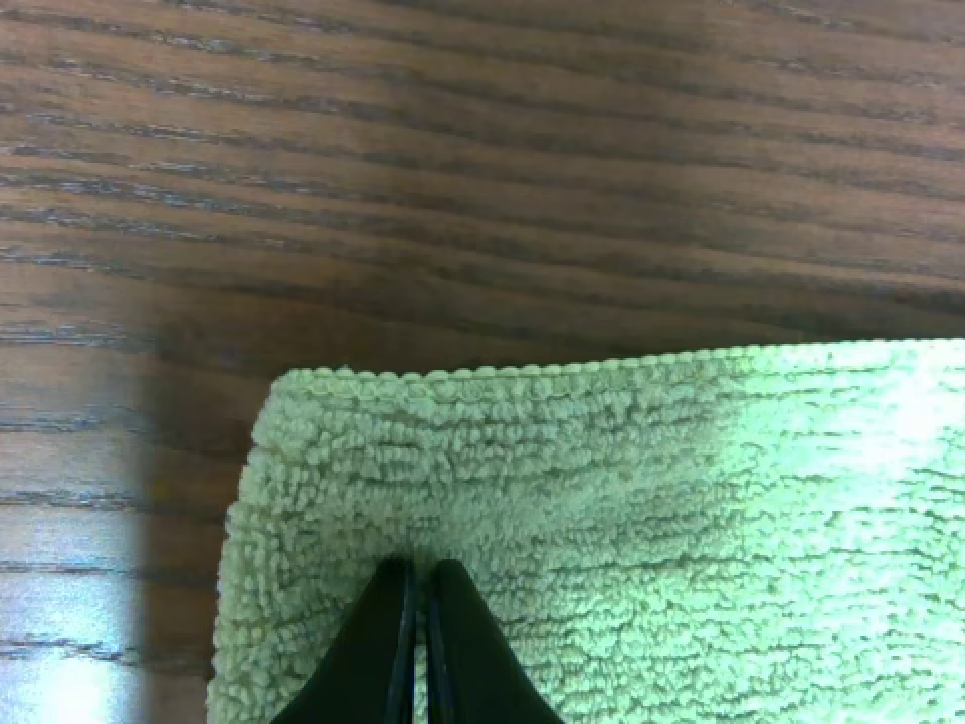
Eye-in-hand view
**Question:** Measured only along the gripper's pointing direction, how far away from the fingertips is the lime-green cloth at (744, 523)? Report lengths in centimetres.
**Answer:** 0.9 cm

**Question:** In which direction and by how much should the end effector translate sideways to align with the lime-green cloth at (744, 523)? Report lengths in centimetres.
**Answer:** right by 5.2 cm

